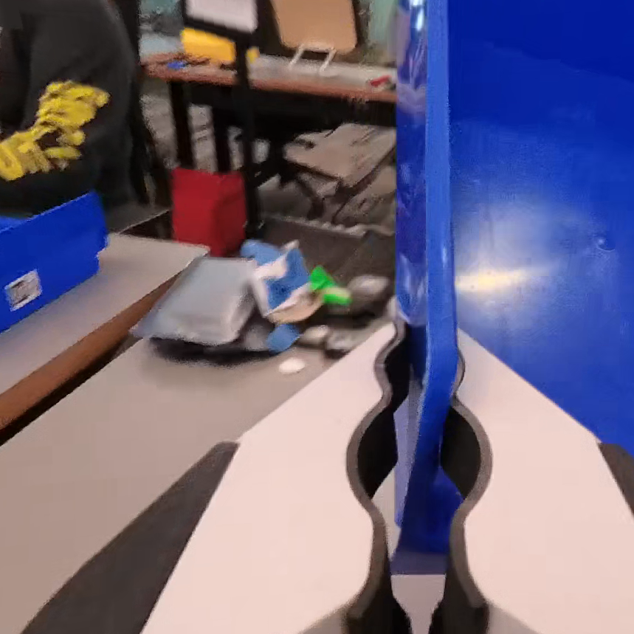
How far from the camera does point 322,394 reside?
109 mm

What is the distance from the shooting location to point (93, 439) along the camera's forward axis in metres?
0.568

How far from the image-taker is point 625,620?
0.059 meters

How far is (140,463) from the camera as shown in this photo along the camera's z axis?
536 mm

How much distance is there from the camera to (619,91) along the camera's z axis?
1.033ft

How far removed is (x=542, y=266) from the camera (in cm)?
23.5

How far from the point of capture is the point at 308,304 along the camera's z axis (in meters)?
0.737

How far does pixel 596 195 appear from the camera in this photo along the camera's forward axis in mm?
263

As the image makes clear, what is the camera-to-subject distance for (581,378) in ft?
0.659
